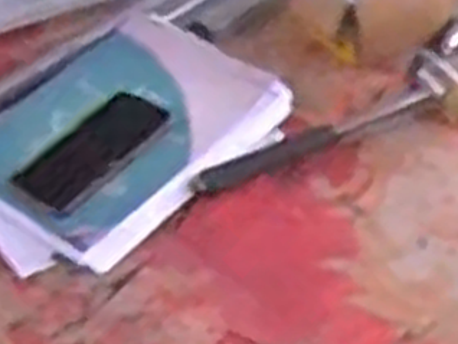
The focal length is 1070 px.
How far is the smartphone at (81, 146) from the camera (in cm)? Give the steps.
Opposite edges: (33, 200), (154, 104)
Physical size parallel to the image plane ≈ 15.2 cm
Size in pixels = √((154 - 33)² + (200 - 104)²) = 154 px
Depth = focal length · physical size / size in pixels = 1070 · 15.2 / 154 = 105.6 cm
